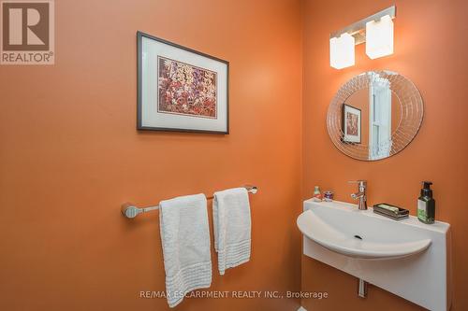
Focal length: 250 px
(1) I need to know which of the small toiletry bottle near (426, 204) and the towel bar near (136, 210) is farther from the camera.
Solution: The small toiletry bottle is the farther one.
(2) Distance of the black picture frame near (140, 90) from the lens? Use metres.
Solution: It's 0.94 metres away.
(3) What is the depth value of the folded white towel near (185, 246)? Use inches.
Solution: The camera is 40 inches from the folded white towel near (185, 246).
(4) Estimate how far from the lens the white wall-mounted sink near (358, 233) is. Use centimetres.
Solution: About 121 centimetres from the camera.
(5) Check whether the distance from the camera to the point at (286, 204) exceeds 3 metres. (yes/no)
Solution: No
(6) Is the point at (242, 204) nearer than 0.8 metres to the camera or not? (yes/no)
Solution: No
